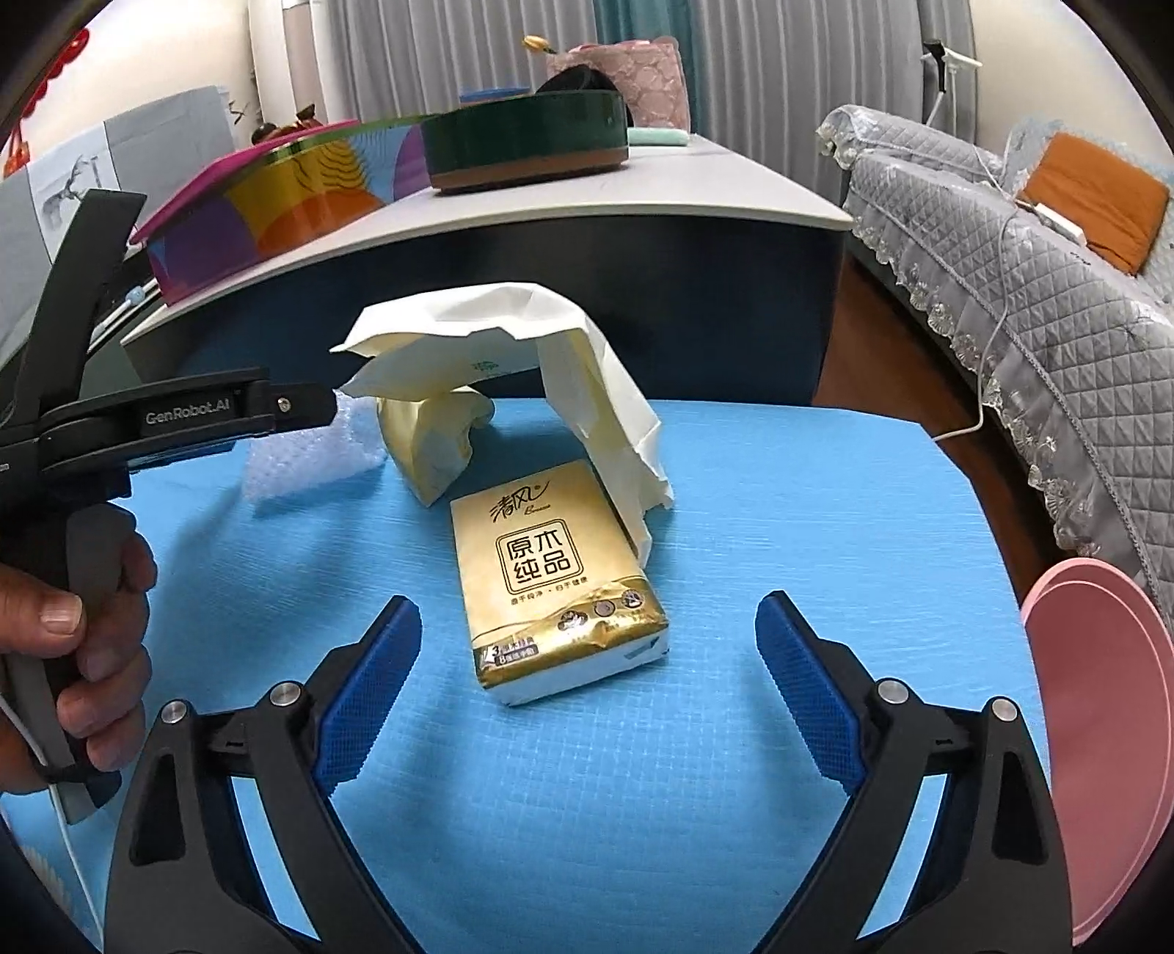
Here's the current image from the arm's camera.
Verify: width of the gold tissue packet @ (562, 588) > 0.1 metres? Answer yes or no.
No.

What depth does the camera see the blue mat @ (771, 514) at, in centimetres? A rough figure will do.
17 centimetres.

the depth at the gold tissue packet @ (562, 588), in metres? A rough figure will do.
0.12 metres.

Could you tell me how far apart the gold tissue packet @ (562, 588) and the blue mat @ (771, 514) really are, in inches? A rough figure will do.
4 inches.

